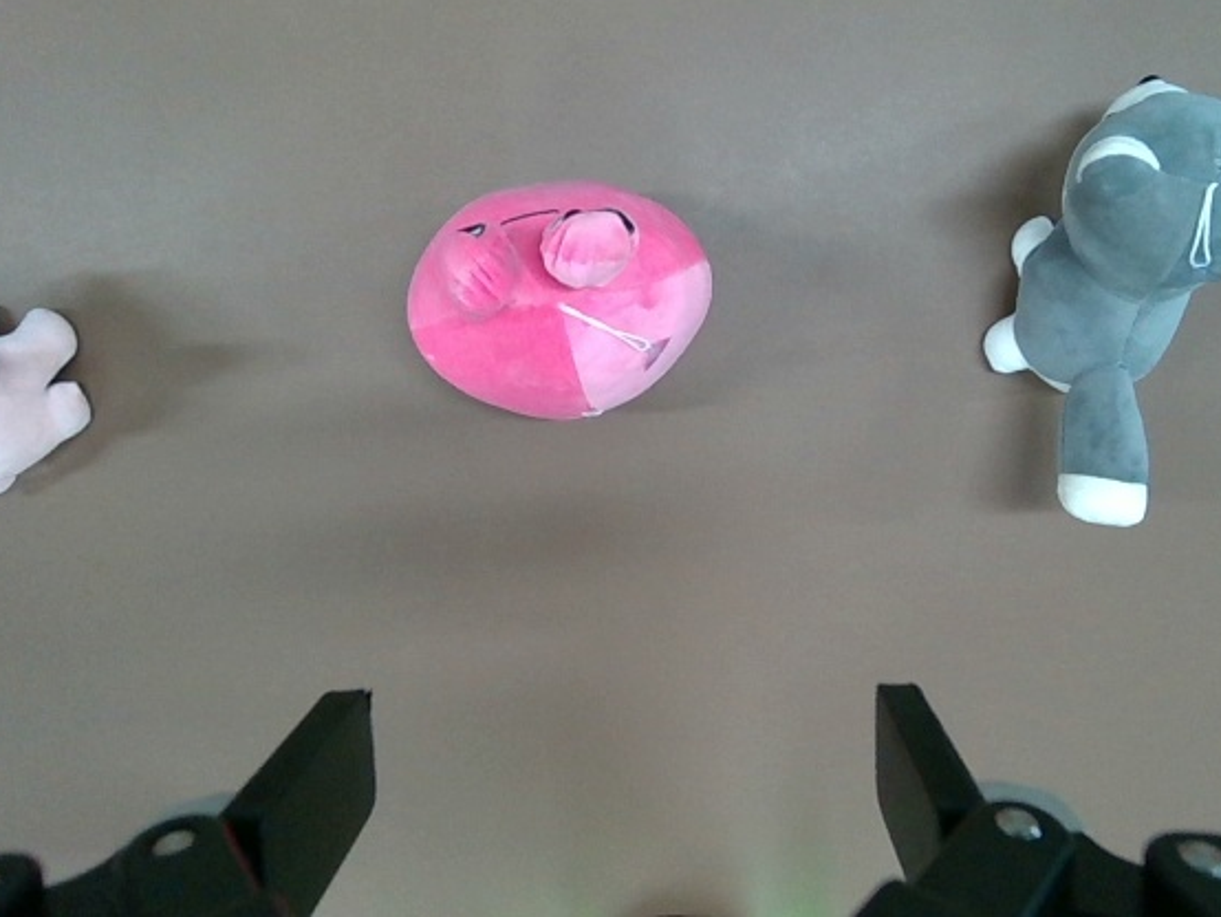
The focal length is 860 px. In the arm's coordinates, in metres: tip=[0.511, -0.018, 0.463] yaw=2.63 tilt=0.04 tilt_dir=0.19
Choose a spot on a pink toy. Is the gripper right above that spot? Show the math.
Pink toy: at (560, 294)
Where the gripper would land: (678, 383)
Offset right in the image ≈ -0.060 m
Offset up in the image ≈ 0.071 m
Image right, in the arm's axes = (cos(yaw), sin(yaw)) = (cos(2.63), sin(2.63)) = (-0.872, 0.490)
Image up, in the arm's axes = (-sin(yaw), cos(yaw)) = (-0.490, -0.872)
Move = offset right × image right + offset up × image up = -0.060 × (-0.872, 0.490) + 0.071 × (-0.490, -0.872) = (0.018, -0.091) m
Target = tip + move = (0.511, -0.018) + (0.018, -0.091) = (0.529, -0.109) m
Distance to move = √(0.018² + (-0.091)²) = 0.093 m
Lined up (within 0.02 m)? 0.093 ≥ 0.02, so no
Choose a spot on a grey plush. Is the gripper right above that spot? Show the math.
Grey plush: at (1178, 188)
Where the gripper would land: (678, 383)
Offset right in the image ≈ 0.277 m
Offset up in the image ≈ 0.124 m
Image right, in the arm's axes = (cos(yaw), sin(yaw)) = (cos(2.63), sin(2.63)) = (-0.872, 0.490)
Image up, in the arm's axes = (-sin(yaw), cos(yaw)) = (-0.490, -0.872)
Move = offset right × image right + offset up × image up = 0.277 × (-0.872, 0.490) + 0.124 × (-0.490, -0.872) = (-0.302, 0.028) m
Target = tip + move = (0.511, -0.018) + (-0.302, 0.028) = (0.209, 0.010) m
Distance to move = √((-0.302)² + 0.028²) = 0.303 m
Lined up (within 0.02 m)? 0.303 ≥ 0.02, so no
